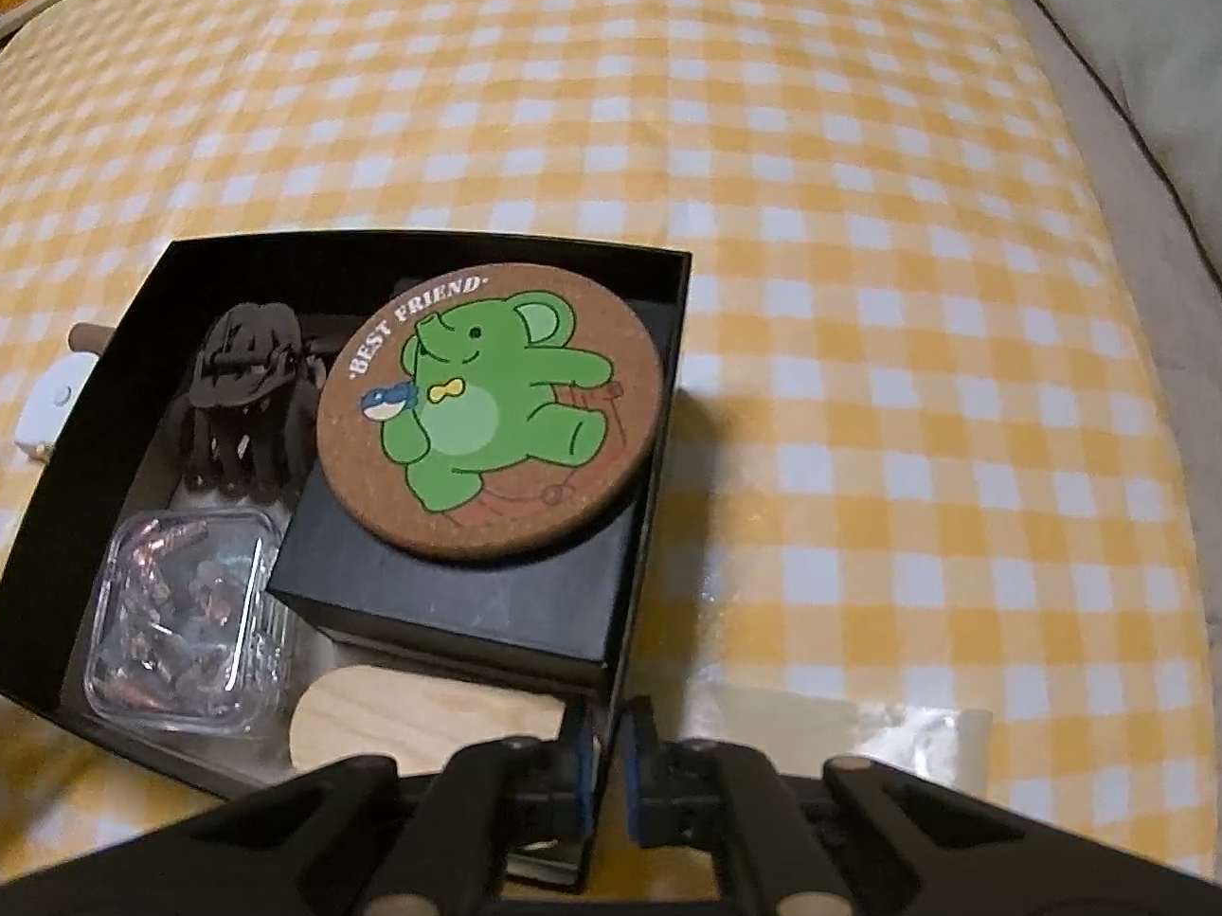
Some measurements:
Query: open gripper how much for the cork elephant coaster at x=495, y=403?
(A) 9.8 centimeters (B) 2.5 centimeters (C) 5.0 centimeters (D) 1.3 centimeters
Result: A
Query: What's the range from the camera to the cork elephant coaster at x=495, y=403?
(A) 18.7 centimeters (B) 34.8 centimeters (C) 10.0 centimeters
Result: A
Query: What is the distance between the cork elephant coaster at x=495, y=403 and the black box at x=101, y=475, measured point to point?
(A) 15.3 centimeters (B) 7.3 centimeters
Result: A
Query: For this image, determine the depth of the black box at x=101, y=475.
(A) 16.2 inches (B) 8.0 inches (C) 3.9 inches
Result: B
